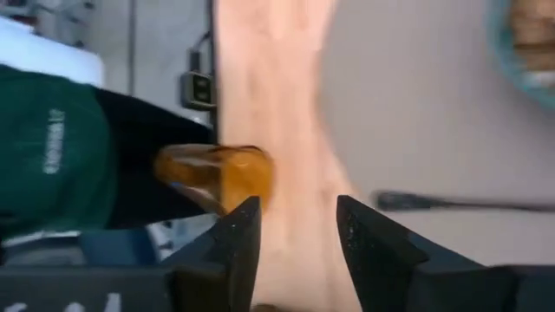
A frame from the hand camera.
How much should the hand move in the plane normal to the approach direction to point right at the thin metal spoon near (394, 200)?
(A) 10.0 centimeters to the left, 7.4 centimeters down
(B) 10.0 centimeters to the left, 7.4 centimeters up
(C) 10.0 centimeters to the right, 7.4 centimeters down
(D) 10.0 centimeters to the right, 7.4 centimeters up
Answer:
(C)
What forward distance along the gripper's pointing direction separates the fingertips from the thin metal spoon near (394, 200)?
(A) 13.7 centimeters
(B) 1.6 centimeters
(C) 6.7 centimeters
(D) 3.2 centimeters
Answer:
(A)
